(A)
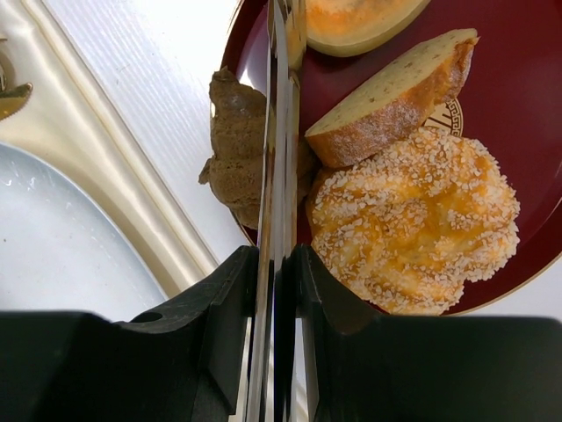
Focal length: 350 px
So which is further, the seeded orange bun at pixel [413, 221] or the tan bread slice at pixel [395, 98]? The seeded orange bun
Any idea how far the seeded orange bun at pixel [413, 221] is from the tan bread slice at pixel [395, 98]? 9.0 centimeters
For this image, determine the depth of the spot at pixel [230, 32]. 21.4 centimeters
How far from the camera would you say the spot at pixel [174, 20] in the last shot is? 23.3 centimeters
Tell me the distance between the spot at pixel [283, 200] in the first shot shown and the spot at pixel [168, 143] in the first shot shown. 14.4 centimeters
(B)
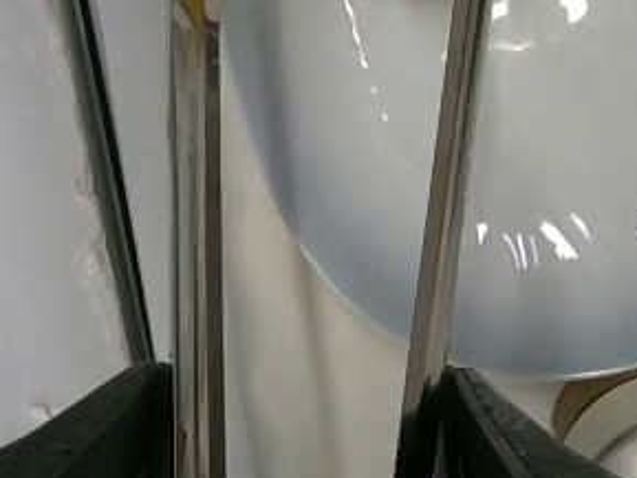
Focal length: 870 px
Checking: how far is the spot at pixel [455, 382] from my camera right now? 13.7 centimeters
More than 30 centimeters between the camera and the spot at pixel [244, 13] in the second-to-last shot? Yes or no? No
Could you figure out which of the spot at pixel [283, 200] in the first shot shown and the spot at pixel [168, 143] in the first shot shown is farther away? The spot at pixel [168, 143] in the first shot shown
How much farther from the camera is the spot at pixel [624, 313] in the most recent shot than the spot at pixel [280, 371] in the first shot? 14.0 centimeters
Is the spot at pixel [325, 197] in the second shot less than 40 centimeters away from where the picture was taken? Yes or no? Yes
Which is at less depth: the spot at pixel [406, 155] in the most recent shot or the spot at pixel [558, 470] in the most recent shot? The spot at pixel [558, 470] in the most recent shot
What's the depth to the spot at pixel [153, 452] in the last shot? 13.7 centimeters
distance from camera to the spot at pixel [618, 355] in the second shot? 25.3 centimeters
